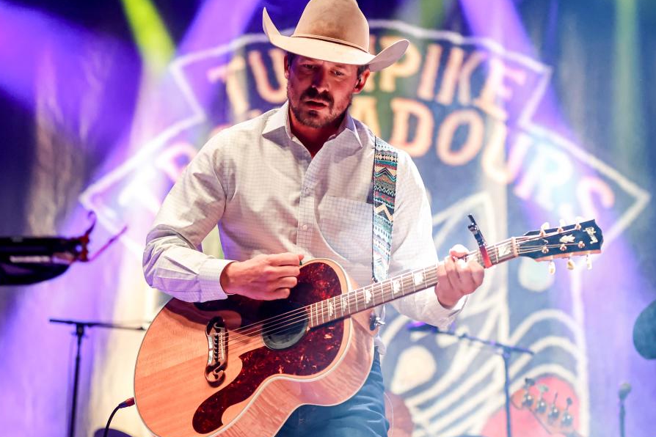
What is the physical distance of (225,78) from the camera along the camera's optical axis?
5.55 metres

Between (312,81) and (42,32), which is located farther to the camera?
(42,32)

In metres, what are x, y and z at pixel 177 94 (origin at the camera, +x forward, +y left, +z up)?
(5.52, 1.24, 1.02)

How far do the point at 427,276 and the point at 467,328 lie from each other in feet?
9.82

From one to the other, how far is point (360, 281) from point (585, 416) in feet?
10.6

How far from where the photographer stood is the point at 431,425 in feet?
17.1

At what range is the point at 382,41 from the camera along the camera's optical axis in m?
5.59

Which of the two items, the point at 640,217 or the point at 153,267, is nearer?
the point at 153,267

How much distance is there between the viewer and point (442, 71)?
5.56 meters

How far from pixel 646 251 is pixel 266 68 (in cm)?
341

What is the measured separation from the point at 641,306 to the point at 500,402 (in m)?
1.35

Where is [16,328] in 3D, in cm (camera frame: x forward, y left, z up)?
(516, 240, -85)

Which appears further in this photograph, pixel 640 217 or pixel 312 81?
pixel 640 217

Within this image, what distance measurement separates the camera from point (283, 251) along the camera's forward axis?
2.79m

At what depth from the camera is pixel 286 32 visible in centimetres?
552

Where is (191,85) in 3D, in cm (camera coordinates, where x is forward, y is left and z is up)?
(553, 112, 110)

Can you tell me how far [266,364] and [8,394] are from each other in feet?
11.7

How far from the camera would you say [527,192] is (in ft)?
17.8

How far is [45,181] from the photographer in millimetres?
5366

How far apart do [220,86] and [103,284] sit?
73.2 inches

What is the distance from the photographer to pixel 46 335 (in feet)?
17.0
